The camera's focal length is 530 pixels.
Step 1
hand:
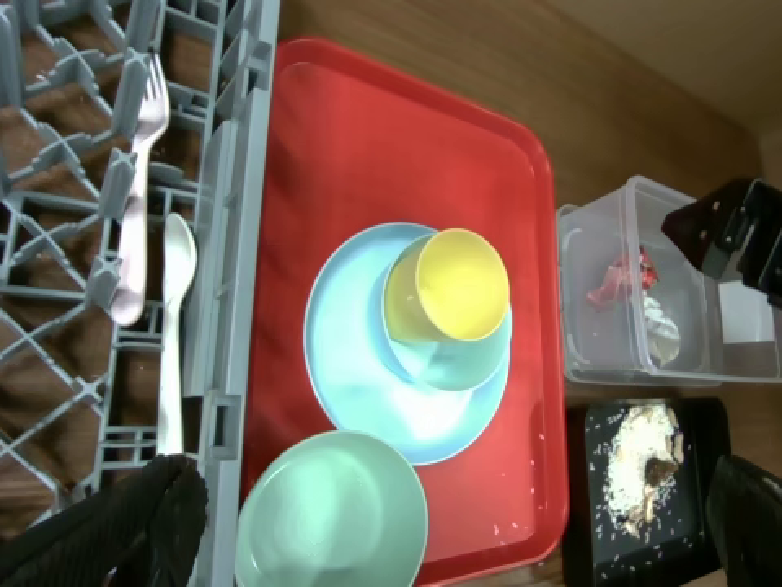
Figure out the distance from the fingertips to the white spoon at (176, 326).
255 mm
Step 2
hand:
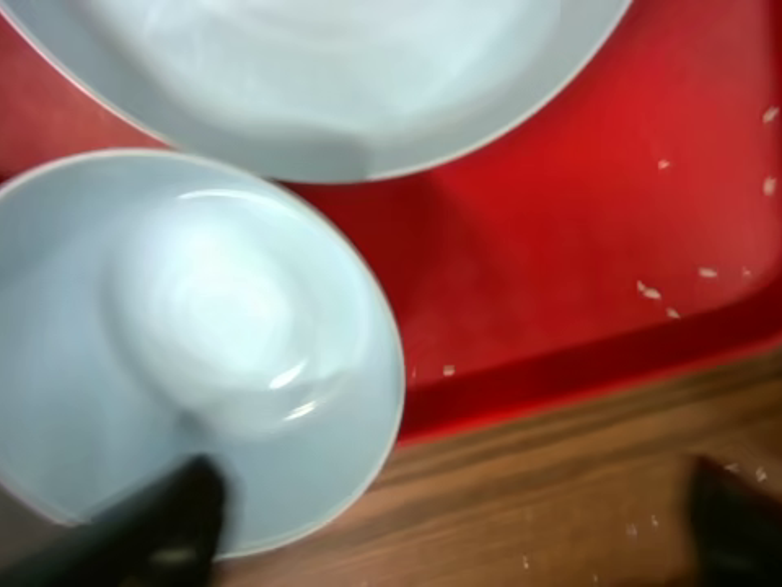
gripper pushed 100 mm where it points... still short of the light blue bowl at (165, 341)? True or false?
False
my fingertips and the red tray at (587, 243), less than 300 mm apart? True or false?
True
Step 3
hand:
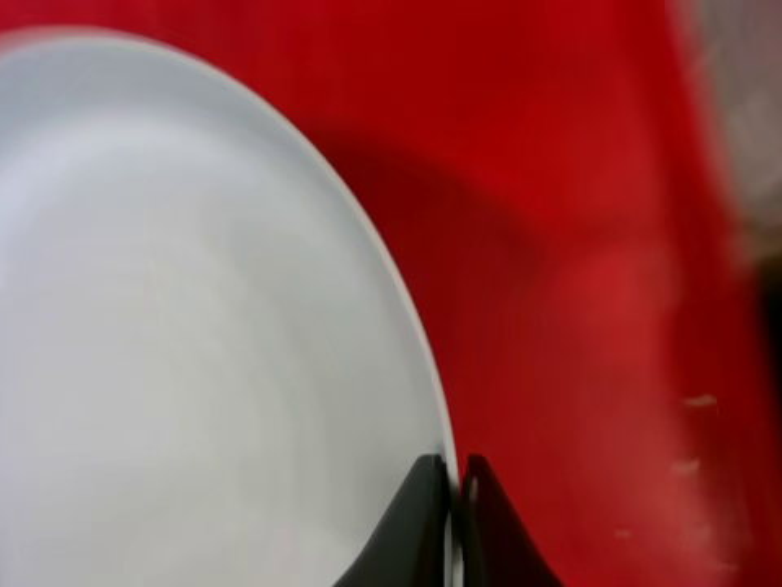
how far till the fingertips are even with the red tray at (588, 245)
106 mm
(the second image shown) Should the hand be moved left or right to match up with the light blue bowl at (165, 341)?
Left
